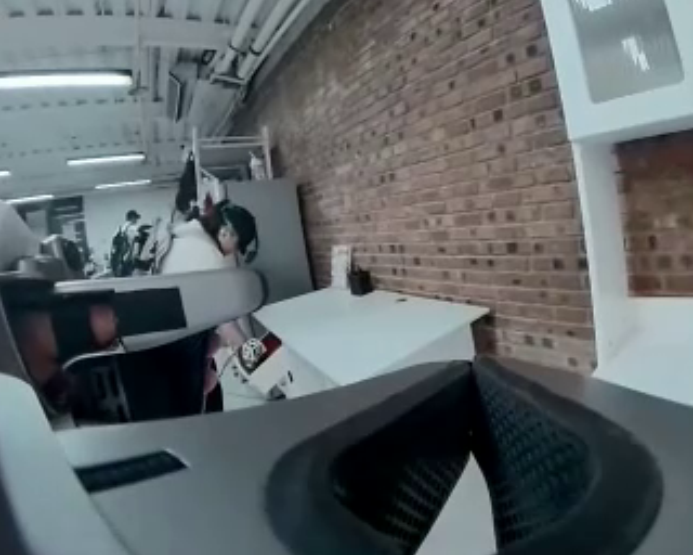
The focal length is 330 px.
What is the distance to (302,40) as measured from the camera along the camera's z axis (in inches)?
80.48

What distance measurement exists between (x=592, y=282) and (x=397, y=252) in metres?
1.112

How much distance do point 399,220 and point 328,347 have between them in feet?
2.219

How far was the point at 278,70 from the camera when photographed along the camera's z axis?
250.0 centimetres

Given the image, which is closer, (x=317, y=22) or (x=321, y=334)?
(x=321, y=334)

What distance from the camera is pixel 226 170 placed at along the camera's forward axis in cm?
313.8

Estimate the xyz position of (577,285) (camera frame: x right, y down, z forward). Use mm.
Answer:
(689, 57, 844)

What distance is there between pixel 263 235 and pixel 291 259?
10.21 inches

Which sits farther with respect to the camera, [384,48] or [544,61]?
[384,48]

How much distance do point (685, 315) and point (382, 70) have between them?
5.105 feet

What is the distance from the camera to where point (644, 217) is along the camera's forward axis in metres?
0.599

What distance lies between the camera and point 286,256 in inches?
94.89

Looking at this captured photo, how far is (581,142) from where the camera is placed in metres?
0.475

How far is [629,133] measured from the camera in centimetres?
43.0

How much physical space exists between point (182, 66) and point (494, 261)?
11.092ft

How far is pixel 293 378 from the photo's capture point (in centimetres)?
175.1

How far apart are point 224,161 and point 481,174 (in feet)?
8.389

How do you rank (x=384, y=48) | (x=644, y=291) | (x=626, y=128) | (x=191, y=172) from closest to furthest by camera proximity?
(x=626, y=128) < (x=644, y=291) < (x=384, y=48) < (x=191, y=172)

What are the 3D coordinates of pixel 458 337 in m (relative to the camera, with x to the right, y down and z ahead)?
(0.373, 0.220, 1.119)

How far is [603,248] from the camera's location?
0.550 metres

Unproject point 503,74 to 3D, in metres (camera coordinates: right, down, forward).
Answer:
(0.477, -0.659, 0.838)

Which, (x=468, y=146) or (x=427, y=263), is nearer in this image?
(x=468, y=146)

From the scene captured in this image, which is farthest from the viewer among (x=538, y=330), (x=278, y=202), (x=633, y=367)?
(x=278, y=202)
